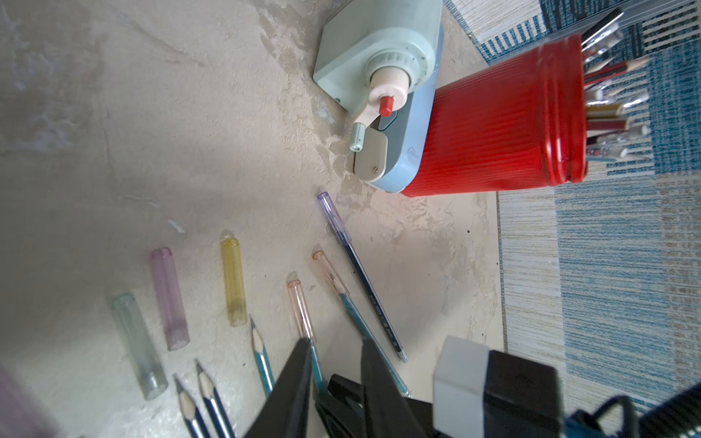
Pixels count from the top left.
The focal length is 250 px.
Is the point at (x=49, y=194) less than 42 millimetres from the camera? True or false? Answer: False.
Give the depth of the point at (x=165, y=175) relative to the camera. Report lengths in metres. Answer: 0.13 metres.
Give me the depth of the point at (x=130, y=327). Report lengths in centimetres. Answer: 11 centimetres.
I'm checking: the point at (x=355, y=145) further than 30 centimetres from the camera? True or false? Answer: False.
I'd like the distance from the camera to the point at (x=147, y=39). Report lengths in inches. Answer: 5 inches.
